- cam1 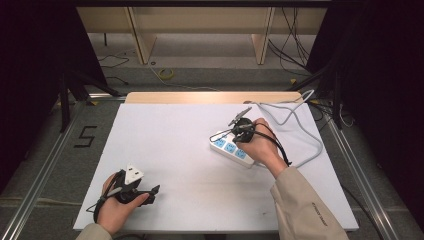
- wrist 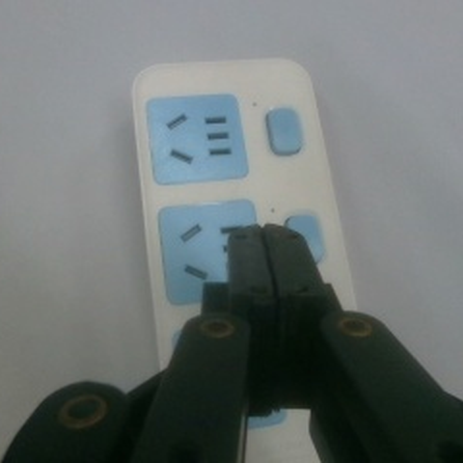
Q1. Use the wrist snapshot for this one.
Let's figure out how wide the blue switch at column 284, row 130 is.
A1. 13mm

